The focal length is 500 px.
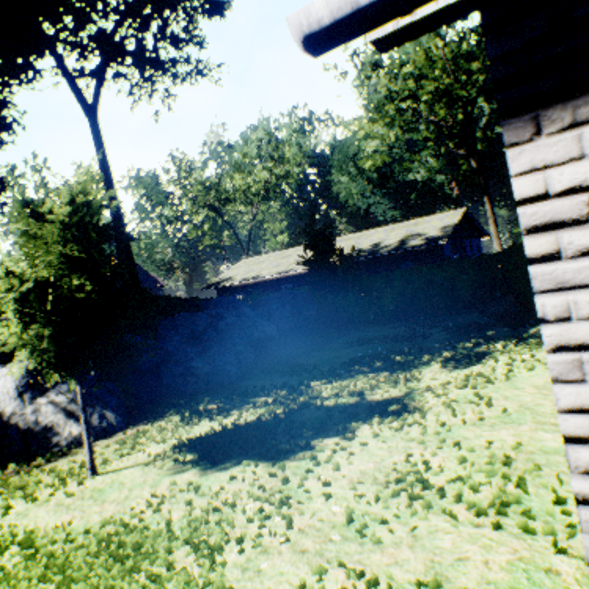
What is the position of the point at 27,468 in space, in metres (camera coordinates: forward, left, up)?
(8.91, 4.86, -3.14)

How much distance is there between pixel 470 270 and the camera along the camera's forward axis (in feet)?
76.7

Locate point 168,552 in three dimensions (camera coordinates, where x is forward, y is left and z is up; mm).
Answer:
(5004, 1264, -2538)

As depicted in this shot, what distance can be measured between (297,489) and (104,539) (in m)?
2.24

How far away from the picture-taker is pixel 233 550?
492cm

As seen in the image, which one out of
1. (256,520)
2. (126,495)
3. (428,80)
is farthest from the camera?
(428,80)

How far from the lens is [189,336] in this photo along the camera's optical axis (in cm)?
1529

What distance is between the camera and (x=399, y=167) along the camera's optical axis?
7330 centimetres

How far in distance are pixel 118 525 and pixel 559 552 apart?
14.7 feet

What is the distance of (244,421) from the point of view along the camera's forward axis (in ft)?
32.0

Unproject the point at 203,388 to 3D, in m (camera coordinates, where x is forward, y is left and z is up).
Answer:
(13.74, 2.55, -2.56)

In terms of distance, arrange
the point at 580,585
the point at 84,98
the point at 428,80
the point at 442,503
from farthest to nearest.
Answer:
the point at 428,80 → the point at 84,98 → the point at 442,503 → the point at 580,585

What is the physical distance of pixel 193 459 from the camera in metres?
7.92

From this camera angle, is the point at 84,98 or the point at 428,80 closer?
the point at 84,98

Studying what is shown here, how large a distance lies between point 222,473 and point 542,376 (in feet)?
17.6

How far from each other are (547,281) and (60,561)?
17.6 feet

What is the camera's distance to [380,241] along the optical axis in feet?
122

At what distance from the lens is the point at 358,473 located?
6.30 m

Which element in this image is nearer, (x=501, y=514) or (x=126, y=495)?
(x=501, y=514)

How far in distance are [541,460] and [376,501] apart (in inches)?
72.5

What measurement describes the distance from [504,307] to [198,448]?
50.4 ft

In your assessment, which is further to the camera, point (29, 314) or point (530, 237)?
point (29, 314)

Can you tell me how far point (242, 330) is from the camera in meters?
20.3
